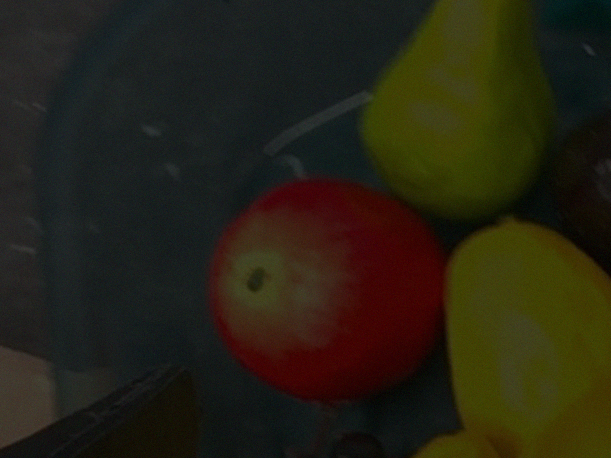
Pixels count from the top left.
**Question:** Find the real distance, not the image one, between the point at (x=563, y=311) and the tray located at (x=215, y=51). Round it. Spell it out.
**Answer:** eighteen centimetres

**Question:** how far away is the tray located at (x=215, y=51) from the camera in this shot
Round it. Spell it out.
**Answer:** thirty-eight centimetres

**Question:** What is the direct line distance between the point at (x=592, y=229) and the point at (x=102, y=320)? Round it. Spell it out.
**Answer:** sixteen centimetres

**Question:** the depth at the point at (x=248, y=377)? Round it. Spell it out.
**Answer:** thirty-eight centimetres

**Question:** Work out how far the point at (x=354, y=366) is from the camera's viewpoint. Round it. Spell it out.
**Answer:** thirty-one centimetres

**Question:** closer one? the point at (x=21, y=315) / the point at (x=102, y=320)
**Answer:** the point at (x=102, y=320)

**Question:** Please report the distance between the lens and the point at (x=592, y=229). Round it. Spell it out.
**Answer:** thirty-one centimetres

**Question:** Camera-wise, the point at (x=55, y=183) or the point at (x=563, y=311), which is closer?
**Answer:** the point at (x=563, y=311)

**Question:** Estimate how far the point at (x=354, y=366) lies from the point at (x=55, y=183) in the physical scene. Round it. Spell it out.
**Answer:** twelve centimetres

